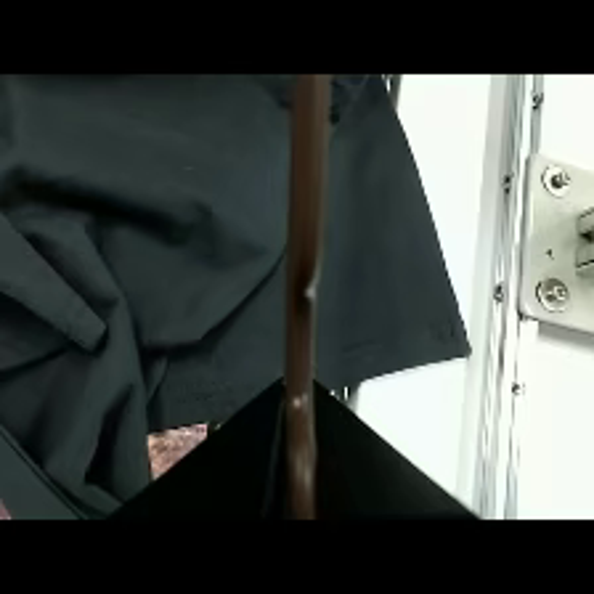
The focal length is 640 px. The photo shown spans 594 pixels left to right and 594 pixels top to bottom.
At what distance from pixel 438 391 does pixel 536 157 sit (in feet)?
0.488

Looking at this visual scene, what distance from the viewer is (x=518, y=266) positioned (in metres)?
0.353

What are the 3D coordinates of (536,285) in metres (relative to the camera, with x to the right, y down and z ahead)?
(0.142, -0.012, 0.347)

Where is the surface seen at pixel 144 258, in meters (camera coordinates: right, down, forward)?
(-0.062, -0.023, 0.300)

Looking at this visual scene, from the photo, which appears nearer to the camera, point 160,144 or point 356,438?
point 356,438

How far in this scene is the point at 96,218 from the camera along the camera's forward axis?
0.296 m

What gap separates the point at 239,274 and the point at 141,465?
0.328 ft

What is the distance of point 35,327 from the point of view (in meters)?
0.273

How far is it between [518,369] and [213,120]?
0.207m

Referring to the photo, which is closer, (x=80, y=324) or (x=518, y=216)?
(x=80, y=324)

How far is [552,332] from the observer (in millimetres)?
363

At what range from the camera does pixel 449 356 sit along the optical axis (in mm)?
338

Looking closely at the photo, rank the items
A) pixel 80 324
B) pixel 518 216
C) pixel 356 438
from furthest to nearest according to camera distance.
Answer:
pixel 518 216
pixel 80 324
pixel 356 438

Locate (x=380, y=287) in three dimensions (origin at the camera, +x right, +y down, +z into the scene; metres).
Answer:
(0.054, -0.010, 0.336)

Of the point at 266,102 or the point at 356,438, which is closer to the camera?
the point at 356,438

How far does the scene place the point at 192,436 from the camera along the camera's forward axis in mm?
299

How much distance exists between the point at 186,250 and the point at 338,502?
0.833 feet

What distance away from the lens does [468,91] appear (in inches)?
14.93

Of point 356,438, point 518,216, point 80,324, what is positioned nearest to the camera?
point 356,438

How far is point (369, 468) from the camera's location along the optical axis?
0.062 m

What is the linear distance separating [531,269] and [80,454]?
25.1cm

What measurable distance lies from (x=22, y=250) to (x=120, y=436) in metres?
0.088

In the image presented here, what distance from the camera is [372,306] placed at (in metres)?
0.332
